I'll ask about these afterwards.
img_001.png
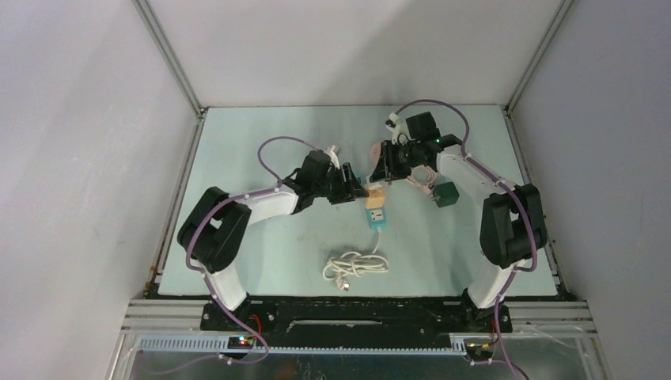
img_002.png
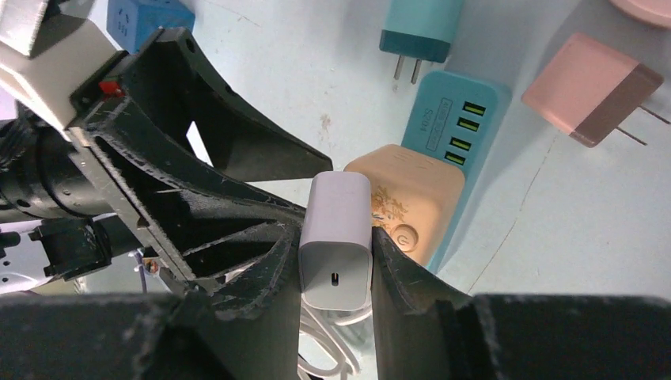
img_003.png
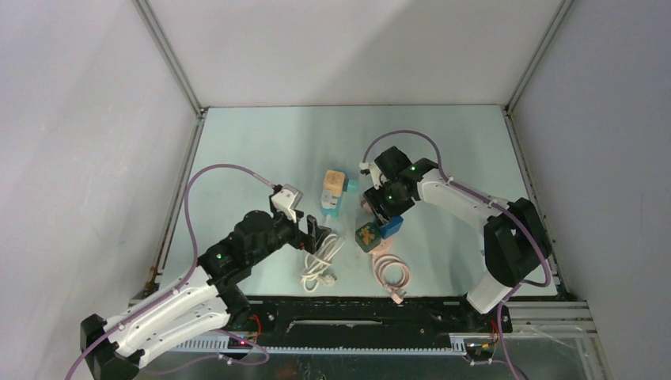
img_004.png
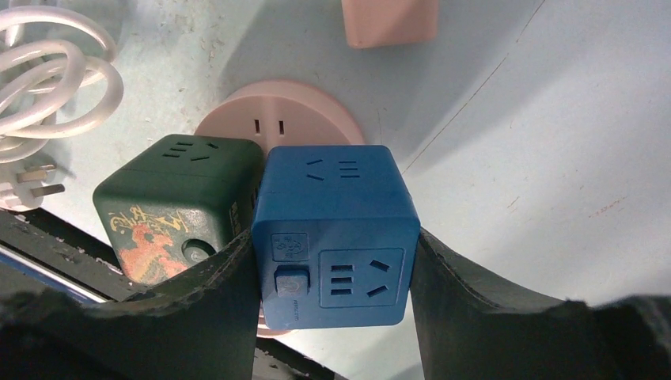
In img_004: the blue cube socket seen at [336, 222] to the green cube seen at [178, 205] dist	6 centimeters
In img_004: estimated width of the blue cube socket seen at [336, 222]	6 centimeters
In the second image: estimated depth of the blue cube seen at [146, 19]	33 centimeters
